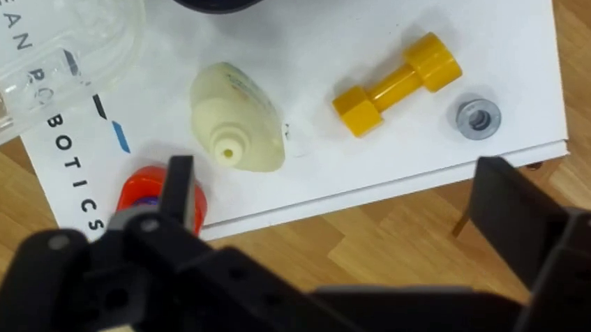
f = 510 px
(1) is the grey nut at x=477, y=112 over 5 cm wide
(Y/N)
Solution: N.
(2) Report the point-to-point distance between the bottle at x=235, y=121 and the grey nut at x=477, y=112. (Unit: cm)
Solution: About 16.1 cm.
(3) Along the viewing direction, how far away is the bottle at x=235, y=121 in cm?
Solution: About 22.8 cm.
